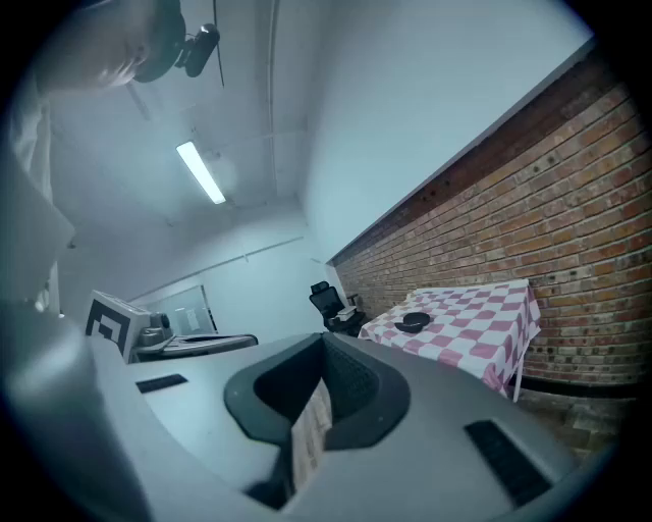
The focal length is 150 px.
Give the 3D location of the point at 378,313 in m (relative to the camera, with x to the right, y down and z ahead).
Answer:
(0.713, 0.745, 2.009)

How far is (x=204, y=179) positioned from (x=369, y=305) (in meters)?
2.86

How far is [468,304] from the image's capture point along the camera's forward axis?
58.4 centimetres

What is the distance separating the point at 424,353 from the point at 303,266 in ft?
9.12

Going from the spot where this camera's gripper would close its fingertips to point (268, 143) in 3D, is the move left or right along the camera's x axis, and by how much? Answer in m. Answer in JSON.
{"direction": "left", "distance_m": 0.827}

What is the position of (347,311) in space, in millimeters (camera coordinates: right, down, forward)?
(327, 807, 2319)

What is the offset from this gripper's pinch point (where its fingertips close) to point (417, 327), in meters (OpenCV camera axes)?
(0.428, 0.265, 0.519)

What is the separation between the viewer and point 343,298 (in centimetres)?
299.4

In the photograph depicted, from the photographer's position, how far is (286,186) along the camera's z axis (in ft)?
9.50

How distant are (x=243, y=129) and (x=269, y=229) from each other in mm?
1941

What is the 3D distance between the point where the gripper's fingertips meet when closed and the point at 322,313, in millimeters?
2290

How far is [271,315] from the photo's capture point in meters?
2.80

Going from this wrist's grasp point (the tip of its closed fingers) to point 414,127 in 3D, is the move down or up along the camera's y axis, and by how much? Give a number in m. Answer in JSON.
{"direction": "up", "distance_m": 0.754}

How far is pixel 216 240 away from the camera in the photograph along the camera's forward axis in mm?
2829

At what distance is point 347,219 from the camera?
166.4 centimetres

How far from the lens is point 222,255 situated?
9.227ft

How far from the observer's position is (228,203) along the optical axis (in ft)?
8.82

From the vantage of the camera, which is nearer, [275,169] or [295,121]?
[295,121]

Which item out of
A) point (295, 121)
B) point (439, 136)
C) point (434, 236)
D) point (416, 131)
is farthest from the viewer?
point (295, 121)

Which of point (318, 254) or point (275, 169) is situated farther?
point (318, 254)

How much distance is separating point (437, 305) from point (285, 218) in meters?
3.08

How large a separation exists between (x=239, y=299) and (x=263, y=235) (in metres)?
1.38

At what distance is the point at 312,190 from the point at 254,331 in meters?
2.80

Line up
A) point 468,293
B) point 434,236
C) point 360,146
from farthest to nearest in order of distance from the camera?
point 360,146, point 434,236, point 468,293

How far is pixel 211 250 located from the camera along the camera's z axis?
9.110 ft

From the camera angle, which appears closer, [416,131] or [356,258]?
[416,131]

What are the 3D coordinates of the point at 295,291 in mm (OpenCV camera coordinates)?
(-612, 621, 2978)
